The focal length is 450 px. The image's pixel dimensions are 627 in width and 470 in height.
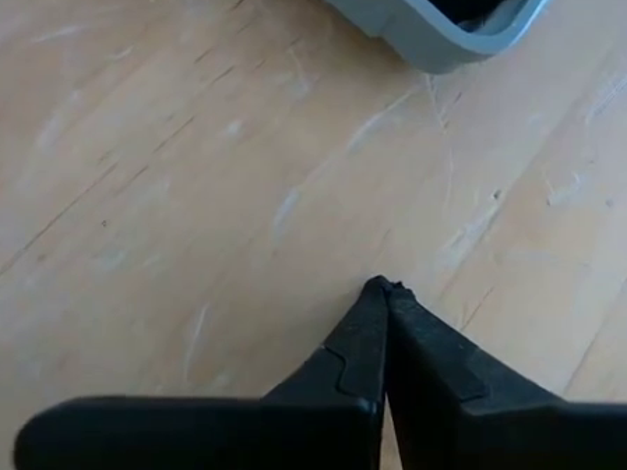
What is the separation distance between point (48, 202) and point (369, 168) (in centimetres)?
7.0

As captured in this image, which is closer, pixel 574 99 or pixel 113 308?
pixel 113 308

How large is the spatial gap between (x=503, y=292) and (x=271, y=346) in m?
0.06

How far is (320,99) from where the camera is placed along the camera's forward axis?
4.34 inches

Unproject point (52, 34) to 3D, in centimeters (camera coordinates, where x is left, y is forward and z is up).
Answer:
(5.6, 9.8, 4.3)

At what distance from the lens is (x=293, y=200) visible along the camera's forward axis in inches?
3.96

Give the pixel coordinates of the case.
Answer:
(440, 16)

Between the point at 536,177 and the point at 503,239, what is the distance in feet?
0.07

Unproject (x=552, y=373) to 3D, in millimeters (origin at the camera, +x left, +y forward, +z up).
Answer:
(-64, 117, -37)

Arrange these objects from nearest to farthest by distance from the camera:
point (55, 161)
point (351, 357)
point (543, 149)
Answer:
point (351, 357) < point (55, 161) < point (543, 149)

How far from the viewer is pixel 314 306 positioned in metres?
0.10

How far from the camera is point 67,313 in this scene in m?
0.09

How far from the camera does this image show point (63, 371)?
87 millimetres

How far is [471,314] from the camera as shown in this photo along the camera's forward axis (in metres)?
0.11

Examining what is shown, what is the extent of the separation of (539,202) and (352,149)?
2.17 inches

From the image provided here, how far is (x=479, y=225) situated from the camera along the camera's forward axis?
116 mm

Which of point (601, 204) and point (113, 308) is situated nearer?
point (113, 308)

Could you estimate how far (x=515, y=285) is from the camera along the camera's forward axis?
117mm
